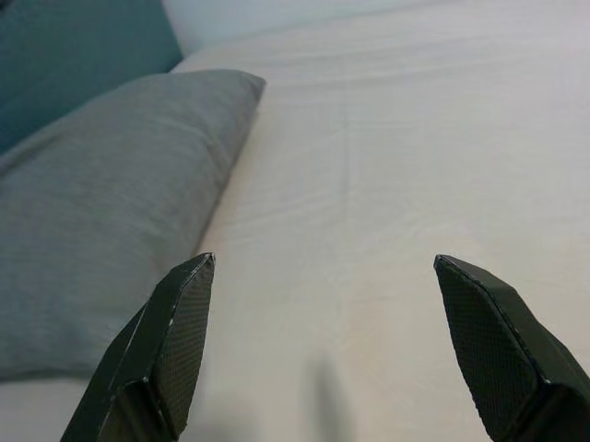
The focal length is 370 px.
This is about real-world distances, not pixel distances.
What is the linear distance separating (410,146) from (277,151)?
15.4 cm

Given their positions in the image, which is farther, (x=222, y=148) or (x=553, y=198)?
(x=222, y=148)

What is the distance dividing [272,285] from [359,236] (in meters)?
0.08

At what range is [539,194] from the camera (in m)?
0.29

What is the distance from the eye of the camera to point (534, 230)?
26.4 cm

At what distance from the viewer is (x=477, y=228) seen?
278 millimetres

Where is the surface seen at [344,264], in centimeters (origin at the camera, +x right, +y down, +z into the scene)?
(3.7, 3.6, 28.4)

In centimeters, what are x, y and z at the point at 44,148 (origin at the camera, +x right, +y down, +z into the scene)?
(-22.3, -6.1, 32.4)

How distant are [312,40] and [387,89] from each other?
0.34 meters

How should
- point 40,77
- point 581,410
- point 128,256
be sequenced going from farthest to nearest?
point 40,77 → point 128,256 → point 581,410

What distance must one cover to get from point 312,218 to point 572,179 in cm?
21.3

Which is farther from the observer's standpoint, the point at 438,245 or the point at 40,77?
the point at 40,77

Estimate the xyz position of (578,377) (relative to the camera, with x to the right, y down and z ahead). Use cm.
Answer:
(5.0, 2.8, 6.5)

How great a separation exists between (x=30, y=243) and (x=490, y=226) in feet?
1.07

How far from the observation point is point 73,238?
23.6cm

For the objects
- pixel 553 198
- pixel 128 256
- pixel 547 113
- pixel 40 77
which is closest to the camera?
pixel 128 256

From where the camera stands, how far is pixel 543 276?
0.766 ft

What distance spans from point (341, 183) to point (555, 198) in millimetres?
176

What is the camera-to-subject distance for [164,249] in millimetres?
262

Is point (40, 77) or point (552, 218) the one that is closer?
point (552, 218)

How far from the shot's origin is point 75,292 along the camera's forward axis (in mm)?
211

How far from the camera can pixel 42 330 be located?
0.670 ft

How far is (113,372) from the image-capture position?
6.7 centimetres
